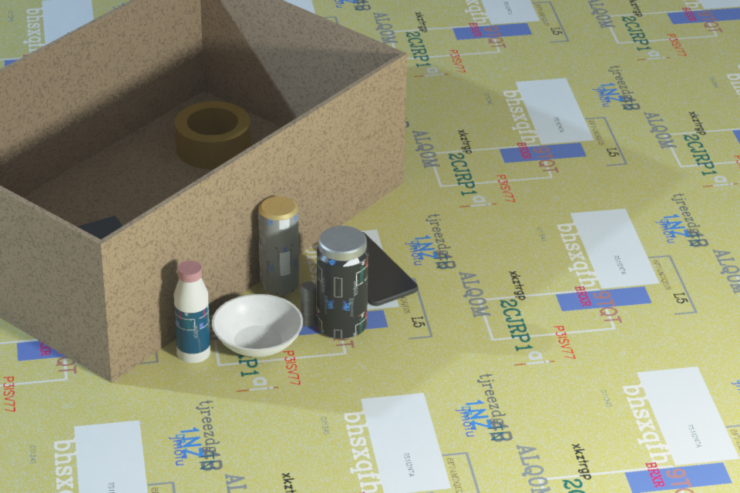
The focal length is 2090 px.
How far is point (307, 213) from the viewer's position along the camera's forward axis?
289.2 cm

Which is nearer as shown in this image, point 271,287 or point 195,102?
point 271,287

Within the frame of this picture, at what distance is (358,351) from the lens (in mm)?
2744

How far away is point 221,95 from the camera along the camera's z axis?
10.606 ft

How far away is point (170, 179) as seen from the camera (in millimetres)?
3058

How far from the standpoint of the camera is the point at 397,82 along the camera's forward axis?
9.655ft

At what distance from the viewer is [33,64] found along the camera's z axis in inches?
115.13

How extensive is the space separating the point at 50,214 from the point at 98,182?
446 mm

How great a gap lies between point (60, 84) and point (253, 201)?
394 millimetres

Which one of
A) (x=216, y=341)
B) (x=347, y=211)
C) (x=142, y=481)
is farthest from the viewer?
(x=347, y=211)

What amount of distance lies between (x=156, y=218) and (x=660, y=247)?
0.747 metres

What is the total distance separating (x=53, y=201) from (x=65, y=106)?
138 mm

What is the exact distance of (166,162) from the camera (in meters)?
3.094

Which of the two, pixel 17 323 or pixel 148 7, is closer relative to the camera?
pixel 17 323

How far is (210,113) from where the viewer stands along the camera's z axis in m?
3.133

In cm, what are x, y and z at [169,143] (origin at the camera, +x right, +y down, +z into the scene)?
(-30.1, -15.4, 313.4)

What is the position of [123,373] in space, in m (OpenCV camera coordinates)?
(-0.318, 0.165, 2.699)
